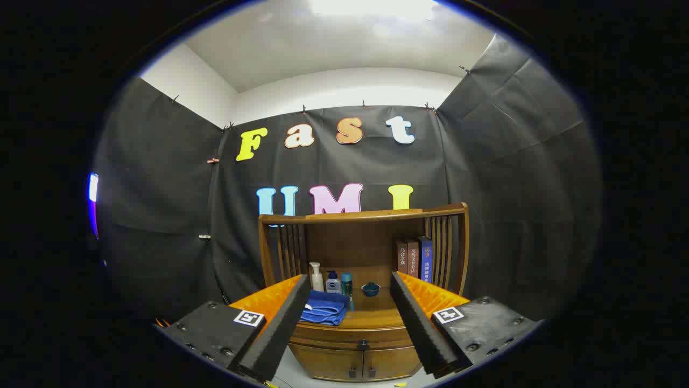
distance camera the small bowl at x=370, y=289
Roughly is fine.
around 24 inches
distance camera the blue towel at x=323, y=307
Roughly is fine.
around 18 inches
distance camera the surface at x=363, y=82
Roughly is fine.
around 61 inches
